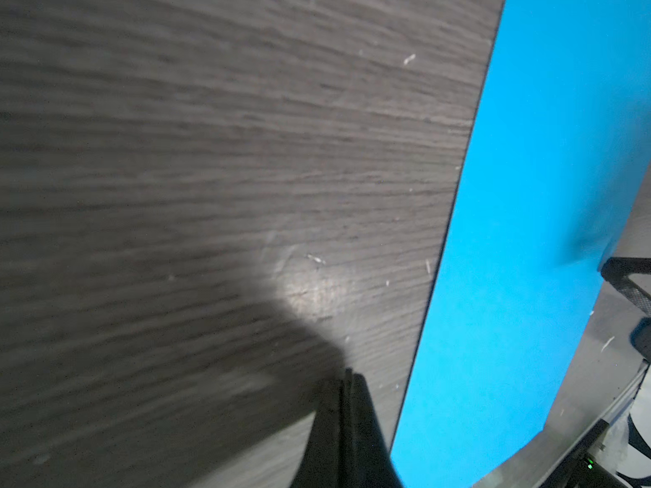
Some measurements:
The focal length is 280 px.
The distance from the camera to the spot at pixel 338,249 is 78mm.
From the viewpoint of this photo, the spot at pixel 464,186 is 92mm away.
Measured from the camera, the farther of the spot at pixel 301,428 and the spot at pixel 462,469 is the spot at pixel 462,469.
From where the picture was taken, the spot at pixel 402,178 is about 80mm away.
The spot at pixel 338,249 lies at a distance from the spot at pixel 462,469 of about 181mm.
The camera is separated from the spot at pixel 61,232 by 50mm.
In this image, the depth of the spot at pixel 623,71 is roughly 110mm.
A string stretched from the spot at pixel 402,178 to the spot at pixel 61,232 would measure 76mm.
